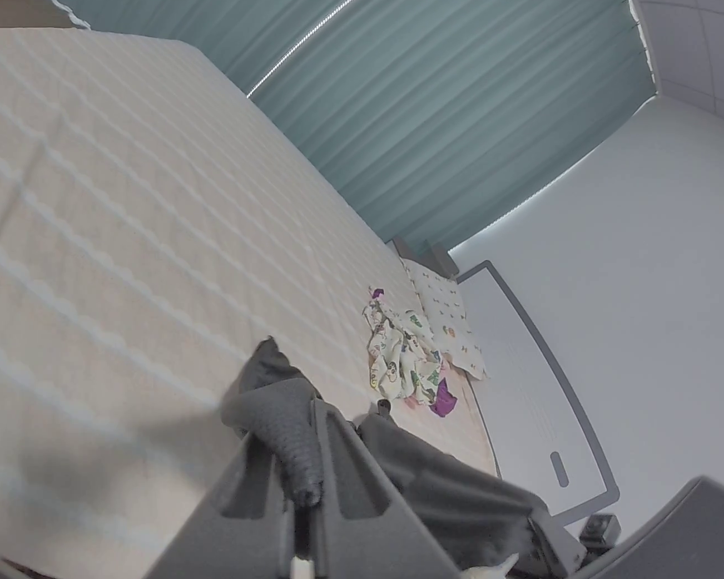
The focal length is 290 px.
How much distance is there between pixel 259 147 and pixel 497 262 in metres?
1.590

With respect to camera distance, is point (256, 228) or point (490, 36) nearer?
point (256, 228)

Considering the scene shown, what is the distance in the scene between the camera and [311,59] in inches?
47.29

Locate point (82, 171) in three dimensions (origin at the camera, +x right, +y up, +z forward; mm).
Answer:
(-344, 144, 233)

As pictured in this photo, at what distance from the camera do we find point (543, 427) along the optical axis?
44.75 inches

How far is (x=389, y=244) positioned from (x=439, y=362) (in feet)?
4.621

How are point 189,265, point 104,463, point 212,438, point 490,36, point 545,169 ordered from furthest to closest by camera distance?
point 545,169 → point 490,36 → point 189,265 → point 212,438 → point 104,463

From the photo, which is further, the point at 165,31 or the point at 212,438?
the point at 165,31

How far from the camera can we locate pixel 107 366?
19.2 centimetres

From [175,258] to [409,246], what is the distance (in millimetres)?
1919

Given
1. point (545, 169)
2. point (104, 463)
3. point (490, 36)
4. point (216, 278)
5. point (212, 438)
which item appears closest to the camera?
point (104, 463)

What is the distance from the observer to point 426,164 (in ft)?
5.601

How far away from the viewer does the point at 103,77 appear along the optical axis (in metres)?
0.316

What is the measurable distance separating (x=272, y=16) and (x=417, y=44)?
775mm

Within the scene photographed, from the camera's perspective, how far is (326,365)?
52.0cm

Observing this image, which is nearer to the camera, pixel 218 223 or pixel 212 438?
pixel 212 438

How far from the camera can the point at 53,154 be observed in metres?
0.198

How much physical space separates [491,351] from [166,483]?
5.144 ft

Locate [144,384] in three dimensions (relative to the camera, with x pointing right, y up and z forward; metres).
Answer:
(-0.200, -0.097, 0.218)

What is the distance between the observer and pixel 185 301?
311 mm

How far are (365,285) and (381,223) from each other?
1.106m

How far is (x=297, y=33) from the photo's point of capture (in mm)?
1097

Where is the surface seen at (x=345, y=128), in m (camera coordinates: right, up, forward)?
(-0.069, 0.906, 1.484)
